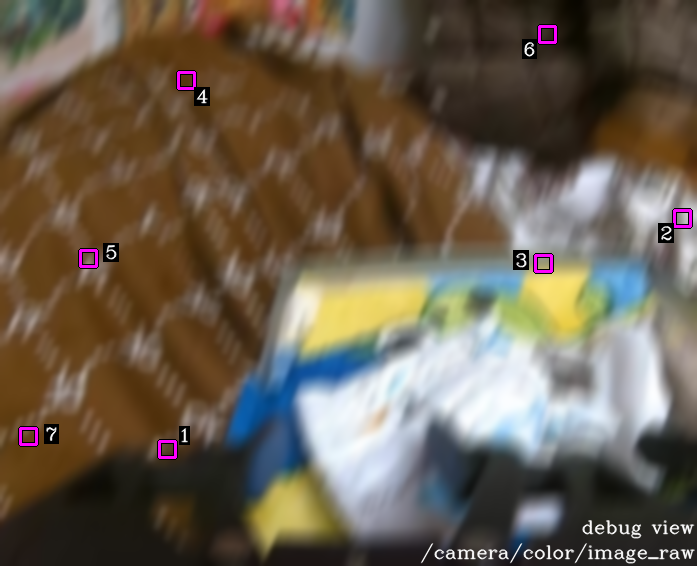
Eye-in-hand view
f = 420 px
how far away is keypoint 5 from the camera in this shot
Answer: 283 mm.
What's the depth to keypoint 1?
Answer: 213 mm.
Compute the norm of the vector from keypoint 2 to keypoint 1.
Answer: 550 mm.
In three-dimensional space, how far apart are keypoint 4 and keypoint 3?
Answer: 437 mm.
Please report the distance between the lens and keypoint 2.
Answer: 372 mm.
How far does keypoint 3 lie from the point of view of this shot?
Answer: 359 mm.
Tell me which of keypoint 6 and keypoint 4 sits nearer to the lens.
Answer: Keypoint 4.
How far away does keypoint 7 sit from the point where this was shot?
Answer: 182 mm.
